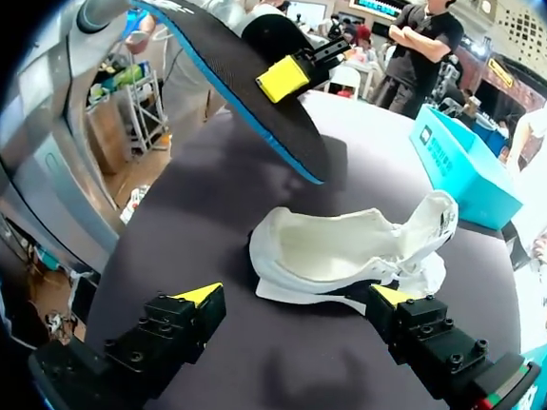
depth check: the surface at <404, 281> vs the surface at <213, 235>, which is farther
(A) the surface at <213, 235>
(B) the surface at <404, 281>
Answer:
(A)
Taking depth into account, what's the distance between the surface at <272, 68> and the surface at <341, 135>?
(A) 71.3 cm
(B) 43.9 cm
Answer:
(B)
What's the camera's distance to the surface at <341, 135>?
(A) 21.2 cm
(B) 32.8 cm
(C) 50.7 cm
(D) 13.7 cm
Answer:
(C)
